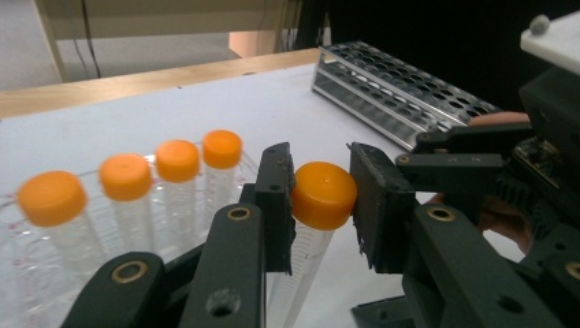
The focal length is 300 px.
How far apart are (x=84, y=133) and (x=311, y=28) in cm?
139.6

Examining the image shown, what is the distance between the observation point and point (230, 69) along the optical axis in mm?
544

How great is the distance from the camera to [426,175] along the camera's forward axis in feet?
0.489

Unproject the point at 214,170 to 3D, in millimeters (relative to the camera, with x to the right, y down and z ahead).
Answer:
(-40, 3, 157)

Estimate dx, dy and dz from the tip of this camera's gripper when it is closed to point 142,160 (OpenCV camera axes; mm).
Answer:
(-77, -4, 23)

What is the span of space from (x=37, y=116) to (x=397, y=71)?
446 mm

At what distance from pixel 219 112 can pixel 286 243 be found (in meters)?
0.337

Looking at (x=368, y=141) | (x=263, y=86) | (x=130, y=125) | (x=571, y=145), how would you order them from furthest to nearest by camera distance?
1. (x=263, y=86)
2. (x=368, y=141)
3. (x=130, y=125)
4. (x=571, y=145)

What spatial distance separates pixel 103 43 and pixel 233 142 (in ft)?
7.930

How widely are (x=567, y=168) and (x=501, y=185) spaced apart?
0.93 inches

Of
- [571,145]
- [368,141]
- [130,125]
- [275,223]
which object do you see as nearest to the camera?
[275,223]

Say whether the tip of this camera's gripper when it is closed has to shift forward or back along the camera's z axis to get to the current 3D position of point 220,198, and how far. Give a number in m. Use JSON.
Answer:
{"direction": "forward", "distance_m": 0.062}

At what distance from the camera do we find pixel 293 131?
0.392 m

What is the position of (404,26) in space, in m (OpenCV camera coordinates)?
(0.437, -0.526, 1.128)

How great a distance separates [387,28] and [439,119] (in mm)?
989

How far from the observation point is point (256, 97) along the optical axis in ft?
1.444

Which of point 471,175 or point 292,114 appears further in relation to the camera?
point 292,114

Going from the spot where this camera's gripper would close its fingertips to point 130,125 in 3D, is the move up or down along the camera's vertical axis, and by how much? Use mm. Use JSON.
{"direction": "up", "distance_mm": 47}

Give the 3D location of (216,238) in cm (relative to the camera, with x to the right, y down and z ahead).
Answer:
(-1.6, 1.6, 6.3)

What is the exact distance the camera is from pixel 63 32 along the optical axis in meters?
1.213

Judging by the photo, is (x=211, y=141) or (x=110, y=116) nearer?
(x=211, y=141)

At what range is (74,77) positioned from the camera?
1370 millimetres

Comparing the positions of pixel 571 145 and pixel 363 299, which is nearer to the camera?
pixel 571 145

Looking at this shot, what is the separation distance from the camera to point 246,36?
84.31 inches

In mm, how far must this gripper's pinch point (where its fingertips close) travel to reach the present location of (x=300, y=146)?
258

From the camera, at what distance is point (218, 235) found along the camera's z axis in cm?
6.4

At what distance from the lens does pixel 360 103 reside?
0.438m
